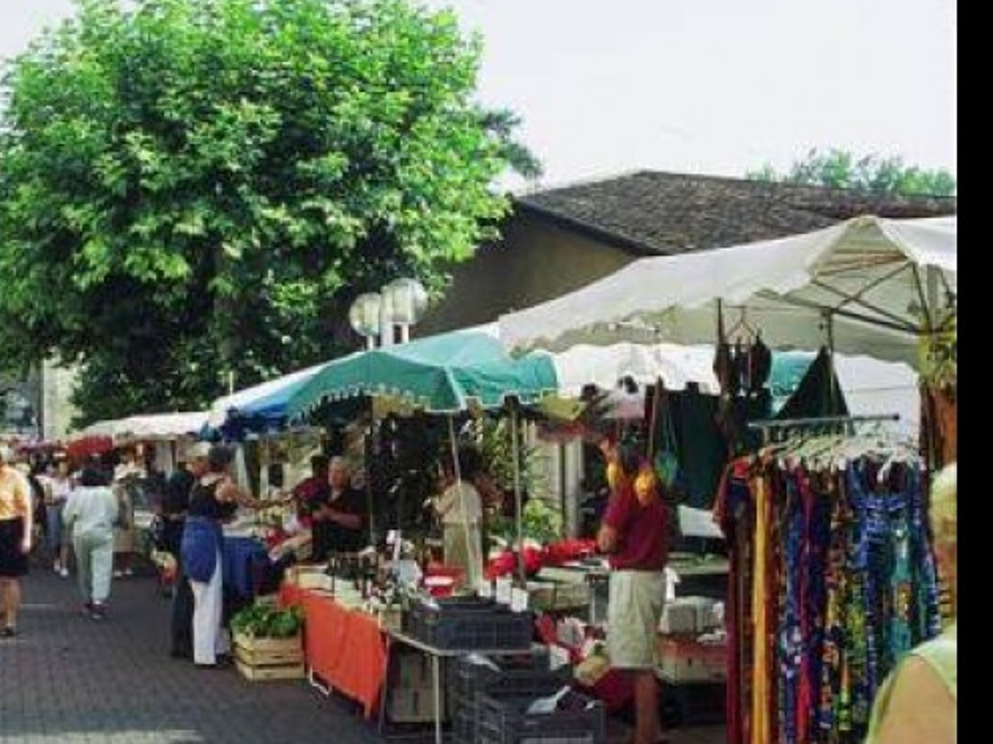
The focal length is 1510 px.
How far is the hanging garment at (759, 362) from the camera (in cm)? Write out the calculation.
Endpoints: (759, 335), (760, 390)
Physical span ≈ 31.0 cm
Span in pixels = sqrt((760 - 759)^2 + (390 - 335)^2) = 55 px
Depth = focal length * physical span / span in pixels = 1510 * 31.0 / 55 = 851.1 cm
